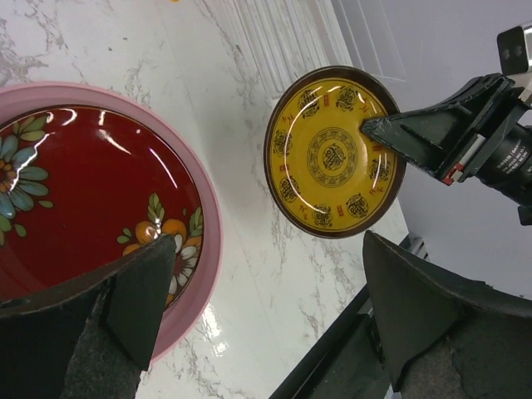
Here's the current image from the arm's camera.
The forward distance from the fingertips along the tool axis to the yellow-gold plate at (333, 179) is 12 centimeters.
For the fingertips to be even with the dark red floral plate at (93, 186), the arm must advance 7 centimeters.
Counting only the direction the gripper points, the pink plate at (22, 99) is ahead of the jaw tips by 9 centimeters.
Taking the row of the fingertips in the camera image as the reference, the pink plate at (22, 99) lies above it.
